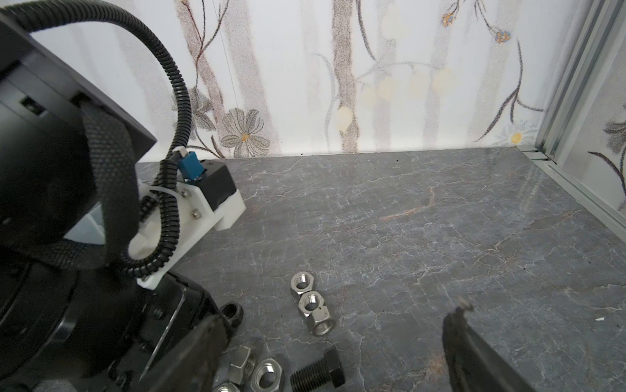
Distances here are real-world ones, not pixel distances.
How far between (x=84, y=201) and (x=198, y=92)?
43.3 centimetres

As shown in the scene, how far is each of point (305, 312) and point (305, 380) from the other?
0.182 feet

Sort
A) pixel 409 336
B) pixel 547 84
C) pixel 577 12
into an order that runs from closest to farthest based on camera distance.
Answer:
1. pixel 409 336
2. pixel 577 12
3. pixel 547 84

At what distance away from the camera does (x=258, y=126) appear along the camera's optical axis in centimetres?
51.1

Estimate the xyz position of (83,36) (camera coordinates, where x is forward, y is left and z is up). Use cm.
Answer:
(44.8, 38.9, 25.3)

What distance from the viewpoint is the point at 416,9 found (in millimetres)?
391

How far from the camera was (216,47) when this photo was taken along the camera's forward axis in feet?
1.444

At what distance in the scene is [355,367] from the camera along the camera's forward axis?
0.219 meters

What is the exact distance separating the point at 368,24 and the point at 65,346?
18.72 inches

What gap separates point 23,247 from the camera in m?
0.104

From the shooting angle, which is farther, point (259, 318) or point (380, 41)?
point (380, 41)

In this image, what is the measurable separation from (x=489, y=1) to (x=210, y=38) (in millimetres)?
455

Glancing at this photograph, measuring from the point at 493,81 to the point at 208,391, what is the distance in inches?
22.09

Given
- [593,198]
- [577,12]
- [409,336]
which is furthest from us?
[577,12]

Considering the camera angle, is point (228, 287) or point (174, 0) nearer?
point (228, 287)

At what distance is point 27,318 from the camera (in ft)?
0.373

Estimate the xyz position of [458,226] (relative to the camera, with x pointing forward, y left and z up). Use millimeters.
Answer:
(322, -188, -36)

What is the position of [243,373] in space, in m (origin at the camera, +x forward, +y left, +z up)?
(0.213, 0.055, -0.132)

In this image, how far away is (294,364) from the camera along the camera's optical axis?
22.7 centimetres

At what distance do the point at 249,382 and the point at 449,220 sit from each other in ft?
0.930

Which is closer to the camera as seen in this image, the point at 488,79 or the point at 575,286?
the point at 575,286

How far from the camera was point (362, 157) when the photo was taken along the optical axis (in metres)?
0.488

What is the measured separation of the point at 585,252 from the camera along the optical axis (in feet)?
0.891
